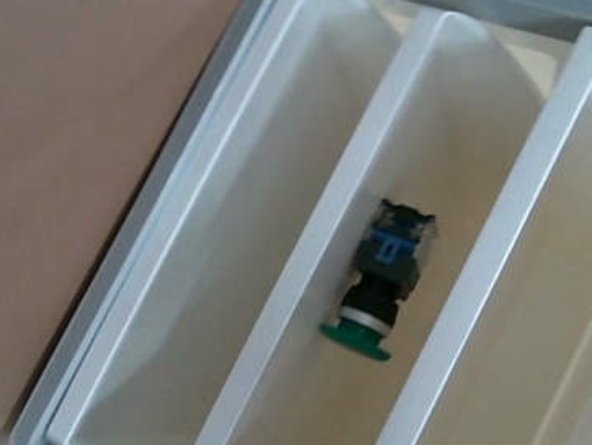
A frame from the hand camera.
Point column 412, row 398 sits 232 mm from the camera.
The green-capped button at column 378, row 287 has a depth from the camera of 328 mm.
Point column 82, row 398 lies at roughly 276 mm from the camera.
